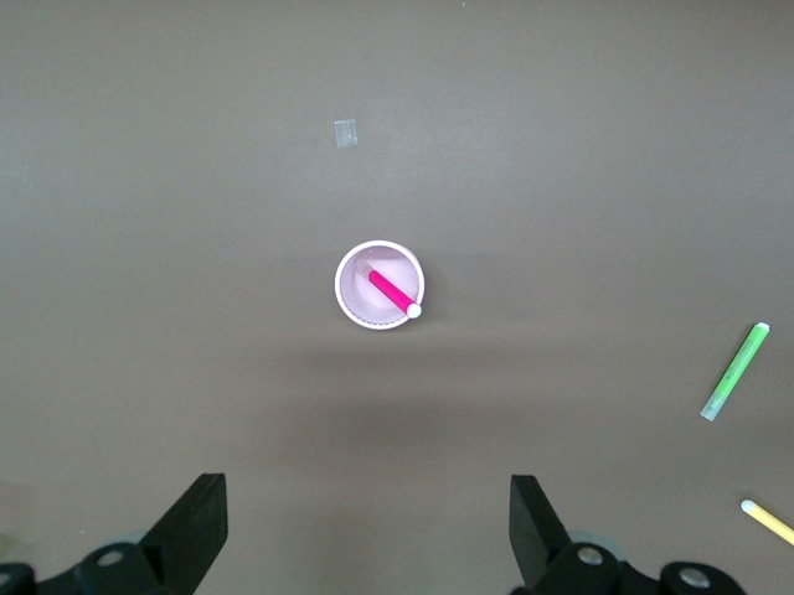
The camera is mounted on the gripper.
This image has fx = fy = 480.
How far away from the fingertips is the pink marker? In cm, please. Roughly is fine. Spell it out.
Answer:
Thirty-seven centimetres
